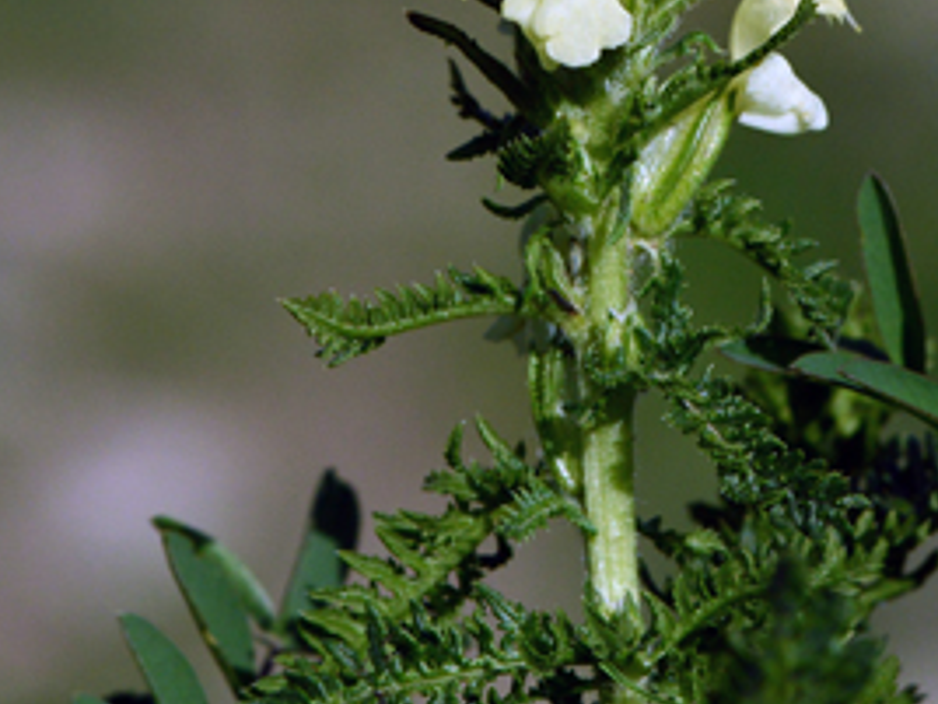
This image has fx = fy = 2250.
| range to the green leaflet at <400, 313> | 19.5 cm |
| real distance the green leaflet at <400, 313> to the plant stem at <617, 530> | 2.8 cm |
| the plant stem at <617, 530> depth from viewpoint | 20.2 cm |
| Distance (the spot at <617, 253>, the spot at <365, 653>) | 4.6 cm |
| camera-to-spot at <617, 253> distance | 20.7 cm |
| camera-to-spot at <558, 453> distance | 20.6 cm |
